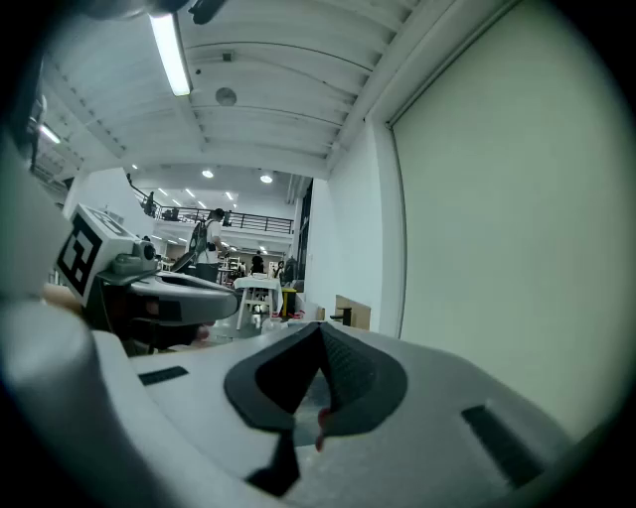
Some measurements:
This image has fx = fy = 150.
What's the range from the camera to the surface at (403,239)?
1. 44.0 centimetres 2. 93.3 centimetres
2
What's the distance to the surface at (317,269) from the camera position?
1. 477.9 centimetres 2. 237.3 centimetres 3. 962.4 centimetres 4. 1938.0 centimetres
2
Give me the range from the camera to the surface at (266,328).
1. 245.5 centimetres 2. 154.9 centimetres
2
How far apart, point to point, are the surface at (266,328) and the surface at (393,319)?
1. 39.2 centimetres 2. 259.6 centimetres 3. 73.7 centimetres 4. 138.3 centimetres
4
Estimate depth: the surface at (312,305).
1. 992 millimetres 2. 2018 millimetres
2
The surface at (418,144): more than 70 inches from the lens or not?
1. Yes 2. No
2
